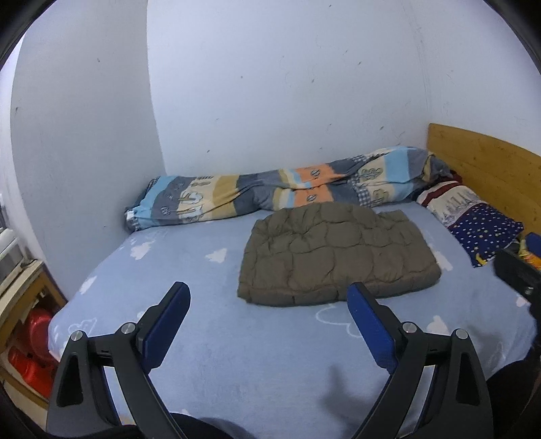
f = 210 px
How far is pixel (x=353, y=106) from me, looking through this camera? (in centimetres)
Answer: 108 cm
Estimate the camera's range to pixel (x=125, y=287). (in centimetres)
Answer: 56 cm
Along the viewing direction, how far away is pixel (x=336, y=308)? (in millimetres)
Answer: 442 mm
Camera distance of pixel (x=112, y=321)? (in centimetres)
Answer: 43 cm
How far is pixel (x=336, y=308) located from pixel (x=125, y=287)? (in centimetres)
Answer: 66 cm
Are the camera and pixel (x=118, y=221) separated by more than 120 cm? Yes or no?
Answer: no
